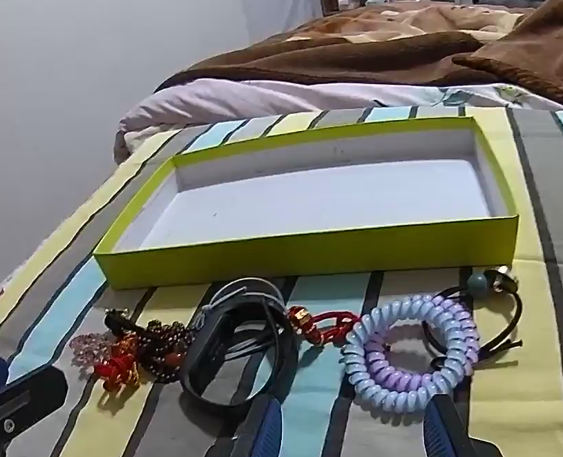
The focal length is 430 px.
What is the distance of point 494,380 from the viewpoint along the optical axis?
0.16 metres

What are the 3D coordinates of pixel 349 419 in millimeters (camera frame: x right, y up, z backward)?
(28, -82, -168)

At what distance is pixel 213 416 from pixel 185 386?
0.02 meters

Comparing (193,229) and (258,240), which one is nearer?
(258,240)

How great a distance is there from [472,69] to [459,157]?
38.9cm

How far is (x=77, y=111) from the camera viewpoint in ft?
4.36

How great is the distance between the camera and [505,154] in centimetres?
32.3

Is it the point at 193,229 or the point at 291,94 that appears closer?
the point at 193,229

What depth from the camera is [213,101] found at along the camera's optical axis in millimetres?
757

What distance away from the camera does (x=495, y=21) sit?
946 mm

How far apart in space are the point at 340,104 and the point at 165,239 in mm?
407

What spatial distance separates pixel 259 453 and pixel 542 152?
345 millimetres

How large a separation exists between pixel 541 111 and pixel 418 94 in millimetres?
223

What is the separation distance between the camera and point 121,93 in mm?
1464

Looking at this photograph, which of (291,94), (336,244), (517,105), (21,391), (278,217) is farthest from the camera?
(291,94)

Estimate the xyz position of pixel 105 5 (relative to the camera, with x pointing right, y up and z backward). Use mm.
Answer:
(-663, 830, -1309)

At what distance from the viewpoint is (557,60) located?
0.55 metres

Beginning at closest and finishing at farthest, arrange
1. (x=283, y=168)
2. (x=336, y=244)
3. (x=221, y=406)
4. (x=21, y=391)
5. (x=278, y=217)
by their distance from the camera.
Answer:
1. (x=21, y=391)
2. (x=221, y=406)
3. (x=336, y=244)
4. (x=278, y=217)
5. (x=283, y=168)

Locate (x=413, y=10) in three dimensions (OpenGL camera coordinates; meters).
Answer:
(0.424, 0.791, -1.315)

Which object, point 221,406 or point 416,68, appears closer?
point 221,406

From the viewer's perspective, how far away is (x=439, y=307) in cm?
18.5

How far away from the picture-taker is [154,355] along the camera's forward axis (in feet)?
0.72

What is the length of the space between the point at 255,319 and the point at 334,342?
0.05 meters
